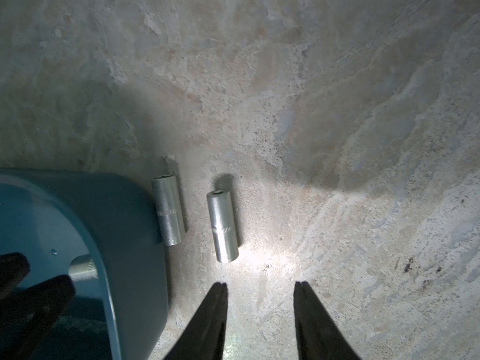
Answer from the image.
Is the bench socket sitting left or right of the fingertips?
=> Left.
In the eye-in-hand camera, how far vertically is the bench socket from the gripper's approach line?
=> 3mm up.
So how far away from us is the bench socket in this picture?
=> Around 142mm.
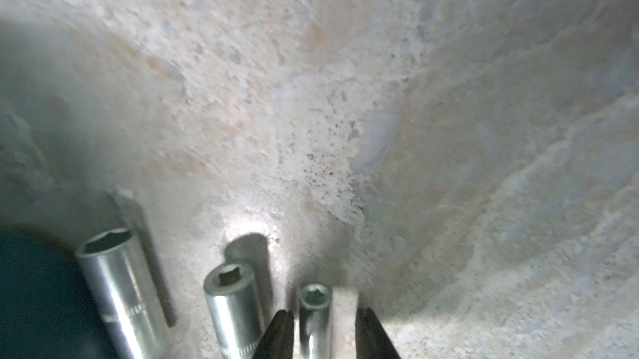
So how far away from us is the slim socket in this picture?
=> Around 87mm.
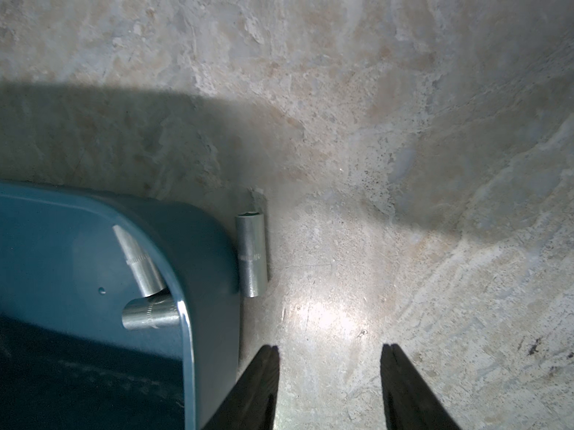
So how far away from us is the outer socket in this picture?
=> Around 142mm.
